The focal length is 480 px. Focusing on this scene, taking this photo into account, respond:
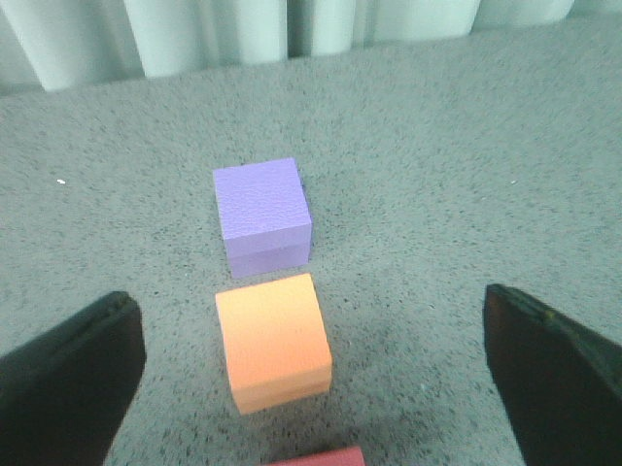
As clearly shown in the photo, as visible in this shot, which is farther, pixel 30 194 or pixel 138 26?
pixel 138 26

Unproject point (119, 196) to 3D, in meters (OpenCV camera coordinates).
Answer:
(-0.160, -0.012, 0.398)

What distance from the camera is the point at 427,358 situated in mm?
331

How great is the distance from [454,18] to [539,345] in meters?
0.508

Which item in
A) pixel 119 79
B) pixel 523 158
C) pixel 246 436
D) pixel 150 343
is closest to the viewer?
pixel 246 436

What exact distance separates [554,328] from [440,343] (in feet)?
0.904

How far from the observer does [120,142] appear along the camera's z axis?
0.431 meters

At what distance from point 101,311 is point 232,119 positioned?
1.246 feet

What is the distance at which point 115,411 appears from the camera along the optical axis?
0.086 m

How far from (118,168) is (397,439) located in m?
0.307

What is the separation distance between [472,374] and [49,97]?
0.441m

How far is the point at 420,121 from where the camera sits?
458 millimetres

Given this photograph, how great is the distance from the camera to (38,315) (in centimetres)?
33.9

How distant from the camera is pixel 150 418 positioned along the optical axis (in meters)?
0.303

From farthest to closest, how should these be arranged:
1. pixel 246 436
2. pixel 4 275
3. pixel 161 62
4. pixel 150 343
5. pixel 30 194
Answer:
1. pixel 161 62
2. pixel 30 194
3. pixel 4 275
4. pixel 150 343
5. pixel 246 436

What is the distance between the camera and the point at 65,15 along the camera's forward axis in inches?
16.82

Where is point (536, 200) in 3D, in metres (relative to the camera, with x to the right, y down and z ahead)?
(0.192, -0.009, 0.409)

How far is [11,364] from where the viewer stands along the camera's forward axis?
6.7 cm

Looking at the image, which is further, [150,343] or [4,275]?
[4,275]

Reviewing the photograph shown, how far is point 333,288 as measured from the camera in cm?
35.8

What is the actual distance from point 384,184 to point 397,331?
0.131 meters

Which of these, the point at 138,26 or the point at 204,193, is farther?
the point at 138,26

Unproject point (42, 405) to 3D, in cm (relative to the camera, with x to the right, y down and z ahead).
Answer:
(-3.7, 2.7, 6.6)
